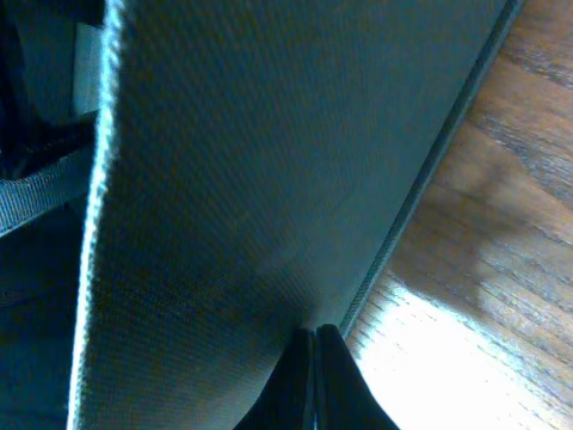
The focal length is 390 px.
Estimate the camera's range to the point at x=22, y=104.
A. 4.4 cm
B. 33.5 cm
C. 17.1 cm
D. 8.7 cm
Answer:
D
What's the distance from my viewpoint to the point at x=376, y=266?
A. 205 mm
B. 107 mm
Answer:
B
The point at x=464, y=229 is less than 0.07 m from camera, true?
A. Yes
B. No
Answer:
B
